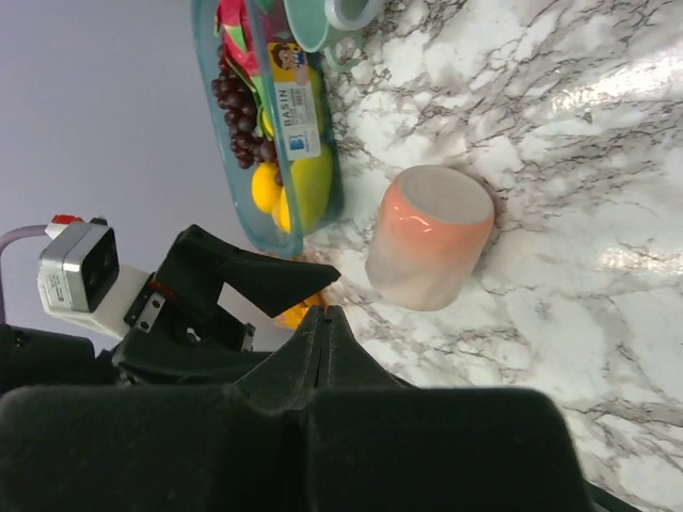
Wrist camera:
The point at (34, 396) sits 3.4cm from the camera.
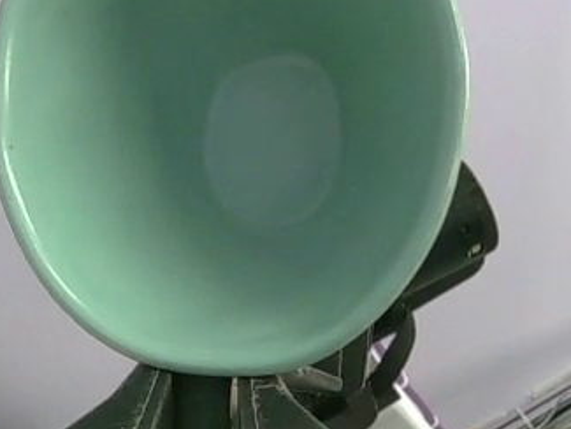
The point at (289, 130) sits 14.9cm from the camera.
